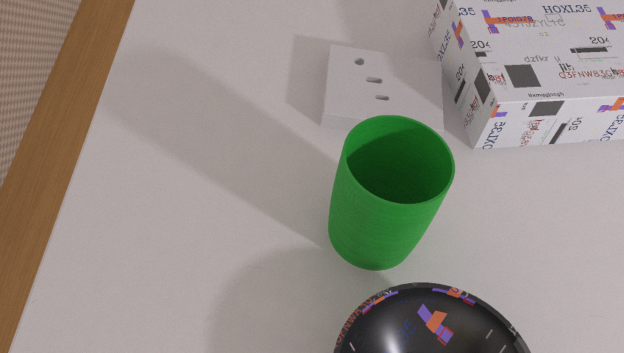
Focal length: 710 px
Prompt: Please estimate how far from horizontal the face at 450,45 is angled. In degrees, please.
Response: 90°

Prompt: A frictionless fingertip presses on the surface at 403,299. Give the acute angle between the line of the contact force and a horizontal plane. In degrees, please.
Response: 35°

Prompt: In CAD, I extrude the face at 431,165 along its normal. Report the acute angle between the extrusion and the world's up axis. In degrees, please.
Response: 89°

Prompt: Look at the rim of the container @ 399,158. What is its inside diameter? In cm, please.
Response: 6cm

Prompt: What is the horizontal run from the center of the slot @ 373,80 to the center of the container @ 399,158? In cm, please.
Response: 12cm

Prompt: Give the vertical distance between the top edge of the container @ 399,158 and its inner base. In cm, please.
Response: 8cm

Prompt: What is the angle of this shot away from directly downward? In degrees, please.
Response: 37°

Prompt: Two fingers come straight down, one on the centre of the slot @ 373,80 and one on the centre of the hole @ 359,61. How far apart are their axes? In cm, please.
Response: 2cm

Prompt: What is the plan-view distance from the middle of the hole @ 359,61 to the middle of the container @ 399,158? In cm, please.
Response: 14cm

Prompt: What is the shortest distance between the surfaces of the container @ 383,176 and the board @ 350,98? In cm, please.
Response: 5cm

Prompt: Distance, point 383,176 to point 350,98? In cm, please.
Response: 8cm

